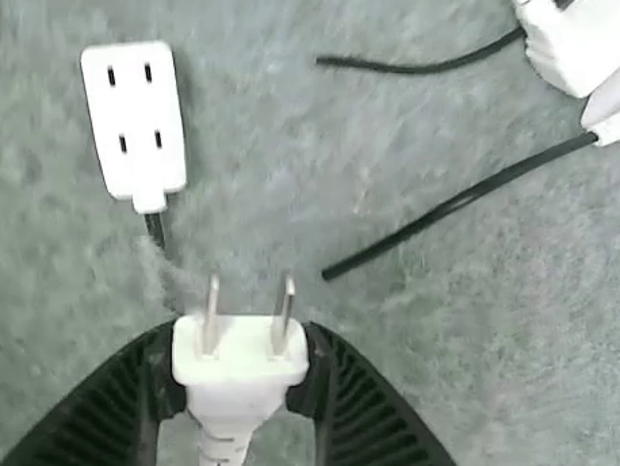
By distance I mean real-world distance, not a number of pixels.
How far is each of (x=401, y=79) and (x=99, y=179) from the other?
0.127 meters

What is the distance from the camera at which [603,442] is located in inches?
13.95

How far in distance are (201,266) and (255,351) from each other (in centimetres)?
13.5

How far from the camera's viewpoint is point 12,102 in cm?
21.0

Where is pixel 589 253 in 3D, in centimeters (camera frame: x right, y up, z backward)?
(13.5, -1.0, -31.3)

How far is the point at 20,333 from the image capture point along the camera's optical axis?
232mm

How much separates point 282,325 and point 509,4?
0.654 feet

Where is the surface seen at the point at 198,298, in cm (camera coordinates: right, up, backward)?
(-4.6, -2.7, -25.2)

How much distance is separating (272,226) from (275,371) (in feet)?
0.465

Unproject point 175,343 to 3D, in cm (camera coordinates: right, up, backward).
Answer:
(-2.6, -2.1, -11.7)

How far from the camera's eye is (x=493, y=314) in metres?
0.304

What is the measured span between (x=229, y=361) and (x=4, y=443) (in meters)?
0.177

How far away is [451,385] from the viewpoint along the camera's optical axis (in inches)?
12.13

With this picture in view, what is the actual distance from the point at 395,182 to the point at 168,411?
0.572 ft

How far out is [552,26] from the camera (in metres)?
0.242

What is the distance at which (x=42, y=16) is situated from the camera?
0.674 feet

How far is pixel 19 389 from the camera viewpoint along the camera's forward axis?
0.777 ft

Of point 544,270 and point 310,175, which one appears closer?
point 310,175

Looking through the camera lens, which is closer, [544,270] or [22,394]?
[22,394]

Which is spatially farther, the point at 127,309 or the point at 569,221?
the point at 569,221

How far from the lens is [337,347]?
122mm
